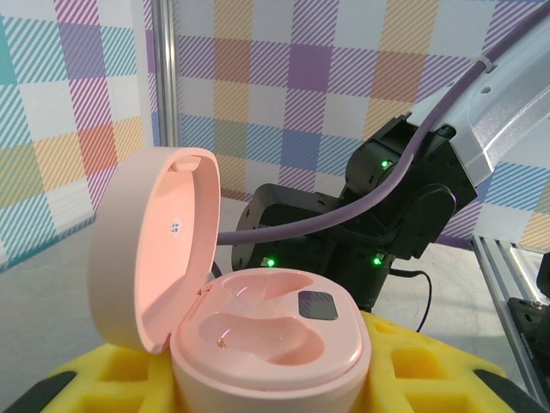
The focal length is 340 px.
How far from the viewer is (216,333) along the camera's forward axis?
70 millimetres

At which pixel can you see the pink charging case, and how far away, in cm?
[266,340], 6.9 cm

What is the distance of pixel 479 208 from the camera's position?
0.690 metres

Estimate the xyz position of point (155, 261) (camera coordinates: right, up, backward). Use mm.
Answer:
(-27, -13, -80)

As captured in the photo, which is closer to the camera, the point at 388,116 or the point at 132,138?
the point at 388,116

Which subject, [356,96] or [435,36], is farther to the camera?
[356,96]

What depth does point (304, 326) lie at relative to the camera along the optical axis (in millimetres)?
70

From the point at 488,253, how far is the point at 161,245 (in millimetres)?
735

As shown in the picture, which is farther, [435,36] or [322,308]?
[435,36]

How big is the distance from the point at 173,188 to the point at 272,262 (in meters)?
0.148

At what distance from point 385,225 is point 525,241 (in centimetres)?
63.8

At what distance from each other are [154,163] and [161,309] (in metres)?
0.035

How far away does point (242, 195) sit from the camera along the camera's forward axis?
2.860ft

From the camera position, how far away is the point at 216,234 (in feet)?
0.339

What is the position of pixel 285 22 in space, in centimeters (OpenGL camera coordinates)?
(3.2, 37.5, -68.0)

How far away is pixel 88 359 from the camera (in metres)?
0.067

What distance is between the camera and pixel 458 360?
0.215ft

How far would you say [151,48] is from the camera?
75.6 centimetres
